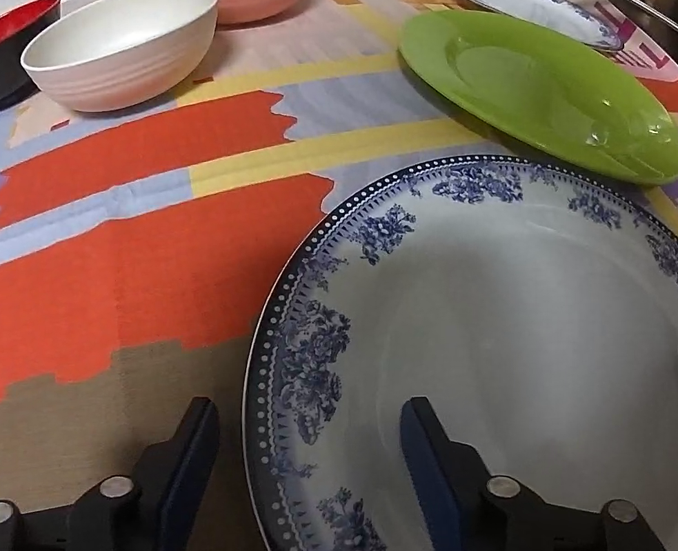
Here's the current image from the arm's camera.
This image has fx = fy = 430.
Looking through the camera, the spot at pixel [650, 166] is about 196 millimeters away.
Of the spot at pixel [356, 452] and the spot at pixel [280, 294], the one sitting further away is the spot at pixel [280, 294].
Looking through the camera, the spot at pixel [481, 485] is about 76 millimeters away.
